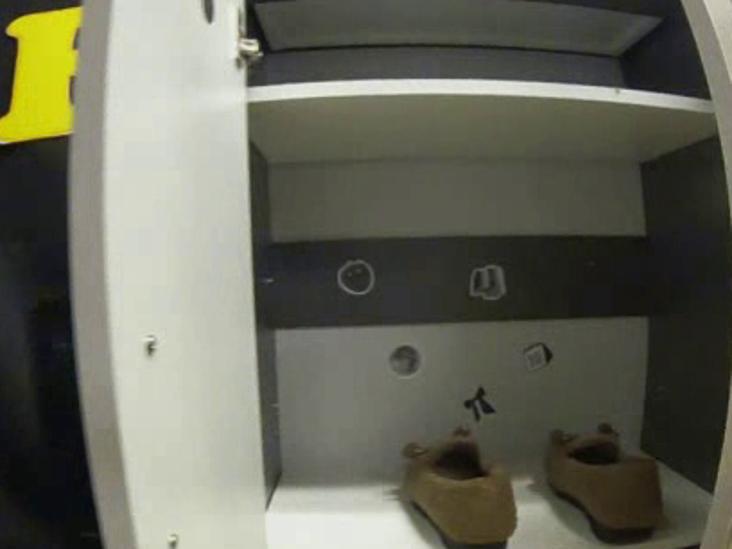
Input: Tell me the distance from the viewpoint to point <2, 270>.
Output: That's 86.1 centimeters.
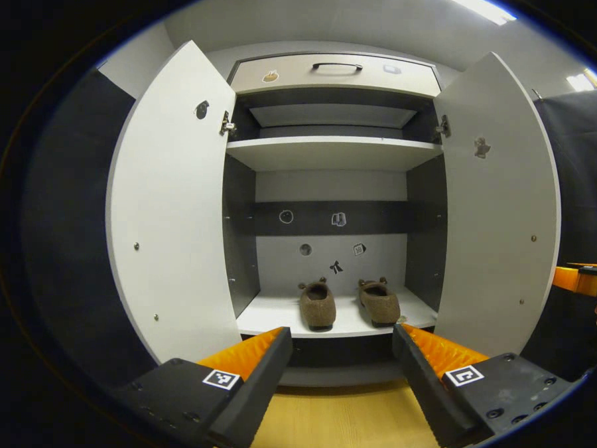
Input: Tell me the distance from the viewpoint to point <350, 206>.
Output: That's 66.0 centimeters.
